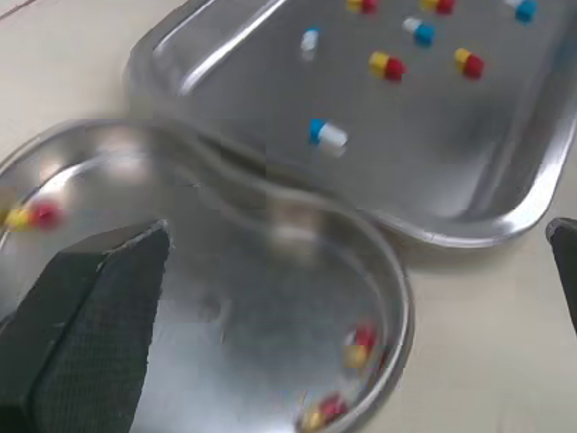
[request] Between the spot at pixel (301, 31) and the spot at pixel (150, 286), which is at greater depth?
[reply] spot at pixel (301, 31)
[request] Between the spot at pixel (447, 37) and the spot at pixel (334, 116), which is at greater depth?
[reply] spot at pixel (447, 37)
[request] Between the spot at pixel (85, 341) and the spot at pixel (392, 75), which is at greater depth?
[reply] spot at pixel (392, 75)
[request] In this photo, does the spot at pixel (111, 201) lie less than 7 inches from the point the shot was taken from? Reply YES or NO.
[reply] NO
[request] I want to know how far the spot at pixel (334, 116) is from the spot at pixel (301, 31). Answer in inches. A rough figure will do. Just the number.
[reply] 3
